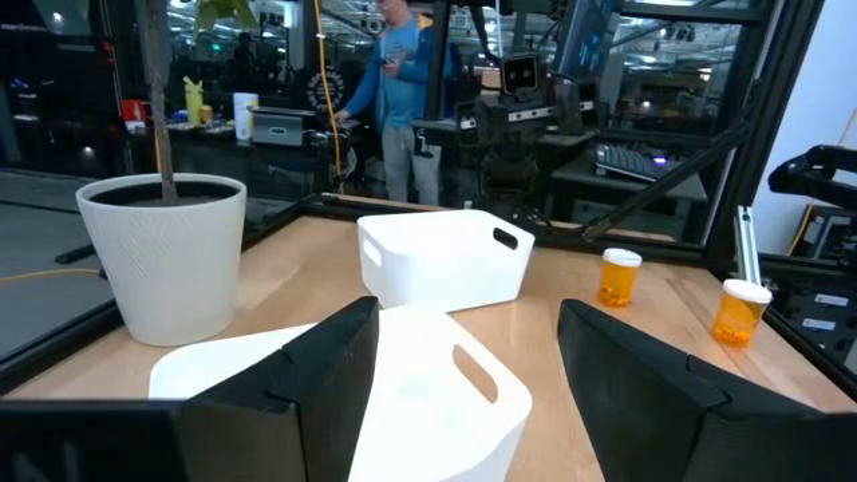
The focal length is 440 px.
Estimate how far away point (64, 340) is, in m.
0.372
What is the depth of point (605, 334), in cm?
8.4
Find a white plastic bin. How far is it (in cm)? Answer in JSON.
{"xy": [435, 261], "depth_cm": 45.6}
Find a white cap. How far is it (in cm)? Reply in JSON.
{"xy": [745, 289], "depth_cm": 47.8}
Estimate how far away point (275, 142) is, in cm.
209.7
